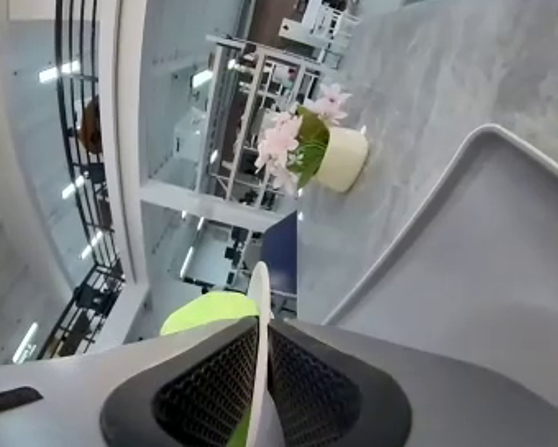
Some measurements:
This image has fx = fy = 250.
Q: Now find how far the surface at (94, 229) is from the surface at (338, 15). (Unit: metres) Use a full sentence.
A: A straight line from the surface at (338, 15) to the surface at (94, 229) would be 6.01 m long.
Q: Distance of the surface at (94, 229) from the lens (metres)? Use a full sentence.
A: In camera coordinates, the surface at (94, 229) has a depth of 4.01 m.
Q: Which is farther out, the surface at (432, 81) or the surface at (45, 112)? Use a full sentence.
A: Of the pair the surface at (432, 81) and the surface at (45, 112), the one farther out is the surface at (45, 112).
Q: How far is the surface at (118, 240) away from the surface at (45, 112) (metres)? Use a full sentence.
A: Measured point to point, the surface at (118, 240) and the surface at (45, 112) are 3.14 m apart.
